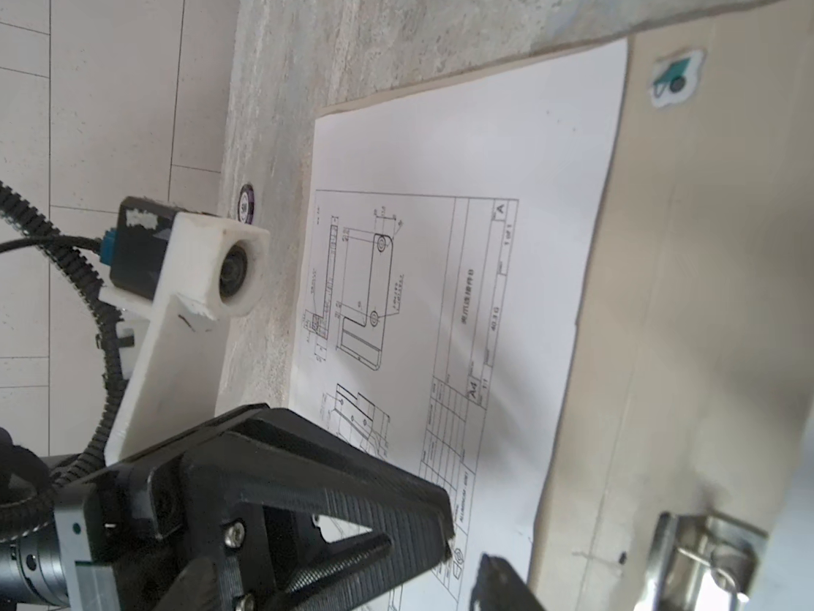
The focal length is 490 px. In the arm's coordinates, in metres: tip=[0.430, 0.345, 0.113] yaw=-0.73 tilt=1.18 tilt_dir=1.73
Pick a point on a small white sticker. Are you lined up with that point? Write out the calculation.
Small white sticker: at (680, 68)
Spot straight below the gripper: (626, 519)
Offset right in the image ≈ 0.029 m
Offset up in the image ≈ 0.110 m
Image right, in the arm's axes = (cos(yaw), sin(yaw)) = (cos(-0.73), sin(-0.73)) = (0.745, -0.667)
Image up, in the arm's axes = (-sin(yaw), cos(yaw)) = (0.667, 0.745)
Move = offset right × image right + offset up × image up = 0.029 × (0.745, -0.667) + 0.110 × (0.667, 0.745) = (0.095, 0.063) m
Target = tip + move = (0.430, 0.345) + (0.095, 0.063) = (0.525, 0.408) m
Length of the move = √(0.095² + 0.063²) = 0.114 m
Lined up (within 0.02 m)? 0.114 ≥ 0.02, so no
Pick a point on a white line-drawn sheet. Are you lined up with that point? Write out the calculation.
White line-drawn sheet: at (461, 175)
Spot straight below the gripper: (626, 519)
Offset right in the image ≈ -0.055 m
Offset up in the image ≈ 0.113 m
Image right, in the arm's axes = (cos(yaw), sin(yaw)) = (cos(-0.73), sin(-0.73)) = (0.745, -0.667)
Image up, in the arm's axes = (-sin(yaw), cos(yaw)) = (0.667, 0.745)
Move = offset right × image right + offset up × image up = -0.055 × (0.745, -0.667) + 0.113 × (0.667, 0.745) = (0.034, 0.121) m
Target = tip + move = (0.430, 0.345) + (0.034, 0.121) = (0.464, 0.466) m
Length of the move = √(0.034² + 0.121²) = 0.126 m
Lined up (within 0.02 m)? 0.126 ≥ 0.02, so no
